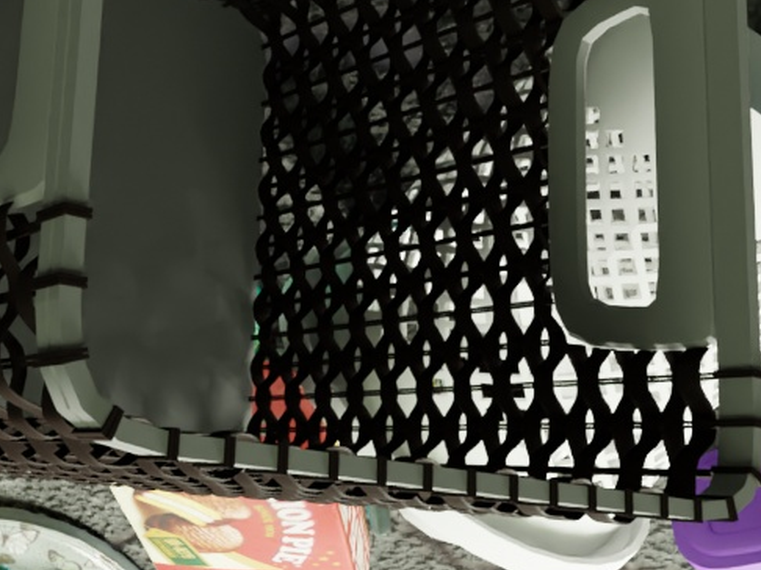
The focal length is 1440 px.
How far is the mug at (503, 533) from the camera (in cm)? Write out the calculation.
Edges: (564, 331), (563, 569)
Physical span ~ 12.8 cm
Span in pixels = sqrt((564 - 563)**2 + (569 - 331)**2) = 238 px
Distance from the camera = focal length * physical span / span in pixels = 1440 * 12.8 / 238 = 77.4 cm
